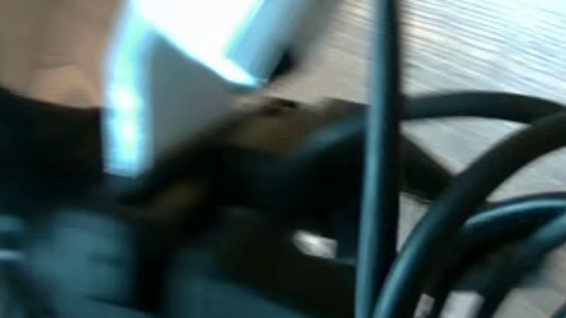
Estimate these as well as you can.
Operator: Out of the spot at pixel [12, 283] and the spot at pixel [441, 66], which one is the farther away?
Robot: The spot at pixel [441, 66].
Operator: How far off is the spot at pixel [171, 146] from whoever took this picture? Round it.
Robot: 6 in.
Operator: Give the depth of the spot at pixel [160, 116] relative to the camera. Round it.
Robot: 6 in.
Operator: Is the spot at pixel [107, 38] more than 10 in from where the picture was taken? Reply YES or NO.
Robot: YES.
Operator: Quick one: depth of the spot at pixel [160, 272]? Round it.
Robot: 5 in.
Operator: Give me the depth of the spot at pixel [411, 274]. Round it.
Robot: 4 in.
